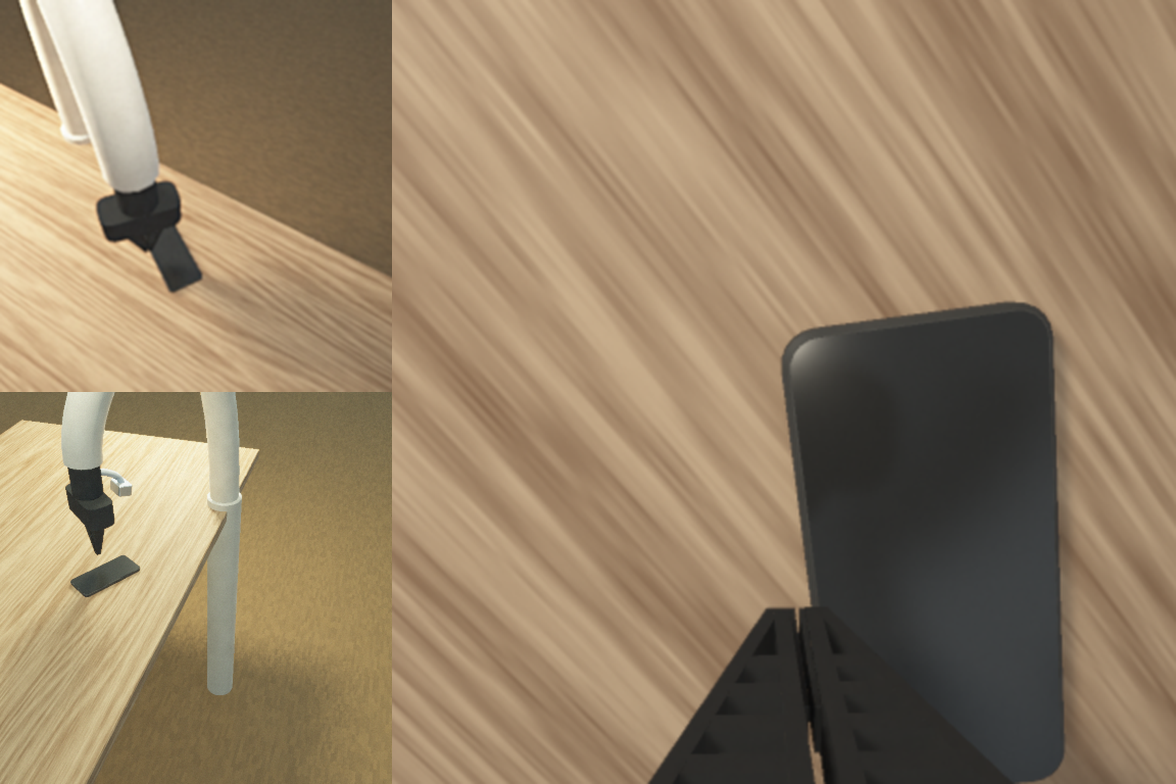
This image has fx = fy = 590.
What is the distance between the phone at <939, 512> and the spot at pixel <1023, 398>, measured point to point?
1.4 inches

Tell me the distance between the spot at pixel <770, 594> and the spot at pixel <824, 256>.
3.7 inches

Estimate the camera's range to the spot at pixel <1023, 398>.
6.0 inches

